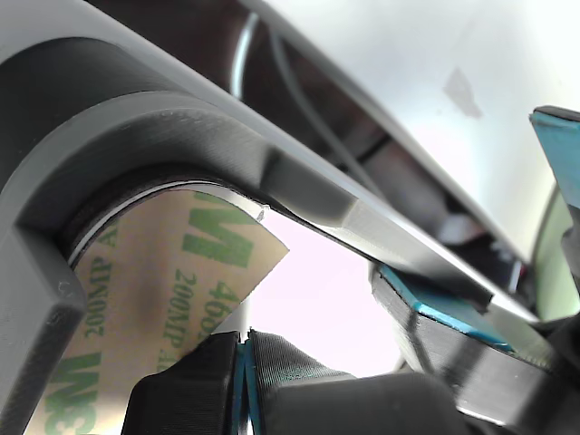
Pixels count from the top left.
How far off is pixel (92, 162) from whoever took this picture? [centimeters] approximately 10.0 cm
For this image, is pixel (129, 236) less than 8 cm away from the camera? no
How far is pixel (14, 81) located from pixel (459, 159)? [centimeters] approximately 31.3 cm
